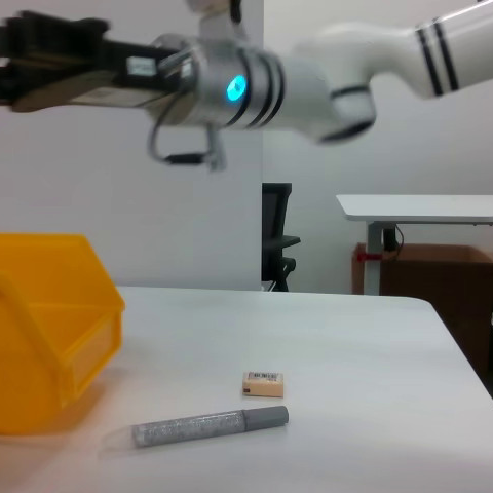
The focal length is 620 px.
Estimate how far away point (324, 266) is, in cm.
279.1
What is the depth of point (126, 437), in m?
0.431
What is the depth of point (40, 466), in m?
0.396
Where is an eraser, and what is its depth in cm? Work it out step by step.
Pixel: (258, 384)
Edge pixels: (243, 383), (282, 385)
Size in the image = sqrt((282 - 243)^2 + (385 - 383)^2) = 39 px
True size: about 3.0 cm
Distance = focal length * true size / size in the image = 620 * 3.0 / 39 = 47.7 cm
